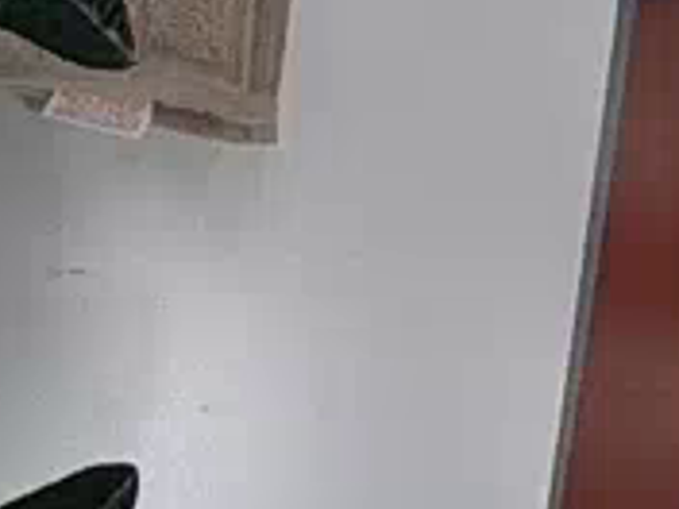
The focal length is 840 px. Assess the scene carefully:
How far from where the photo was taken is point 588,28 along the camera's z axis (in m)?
0.424

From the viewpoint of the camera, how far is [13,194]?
0.243 m

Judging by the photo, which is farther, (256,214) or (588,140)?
(588,140)

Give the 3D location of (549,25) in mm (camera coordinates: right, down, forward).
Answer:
(104, -113, 402)

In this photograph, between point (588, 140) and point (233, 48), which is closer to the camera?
point (233, 48)

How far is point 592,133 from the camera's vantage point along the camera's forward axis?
43.3cm

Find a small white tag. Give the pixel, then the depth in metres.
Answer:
[98, 113], 0.235 metres

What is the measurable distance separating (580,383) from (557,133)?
5.664 ft

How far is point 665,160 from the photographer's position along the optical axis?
2217 millimetres

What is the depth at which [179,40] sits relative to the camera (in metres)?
0.255

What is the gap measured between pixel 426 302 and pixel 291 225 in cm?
8.0

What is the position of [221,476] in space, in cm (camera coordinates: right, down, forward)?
(-3.9, 7.6, 29.6)

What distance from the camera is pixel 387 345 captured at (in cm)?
34.4

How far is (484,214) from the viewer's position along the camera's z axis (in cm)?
38.0

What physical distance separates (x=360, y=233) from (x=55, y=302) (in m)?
0.120

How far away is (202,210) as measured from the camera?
28.2 centimetres

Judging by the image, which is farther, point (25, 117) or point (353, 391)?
point (353, 391)

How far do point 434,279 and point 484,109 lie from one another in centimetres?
8.1
